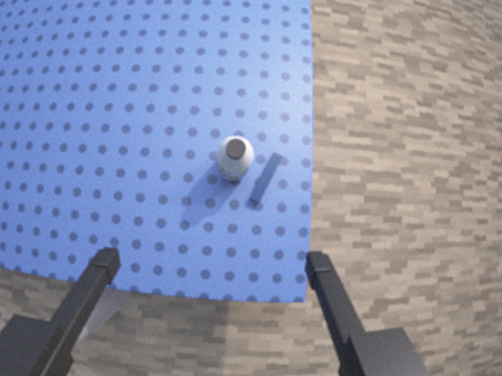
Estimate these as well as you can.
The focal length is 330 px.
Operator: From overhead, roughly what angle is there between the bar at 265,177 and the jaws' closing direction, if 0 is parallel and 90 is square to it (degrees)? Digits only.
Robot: 63
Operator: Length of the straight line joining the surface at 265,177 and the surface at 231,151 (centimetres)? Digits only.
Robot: 13.8
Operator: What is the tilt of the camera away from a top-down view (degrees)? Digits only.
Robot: 8
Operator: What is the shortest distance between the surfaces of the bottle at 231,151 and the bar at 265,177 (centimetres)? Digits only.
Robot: 2.7
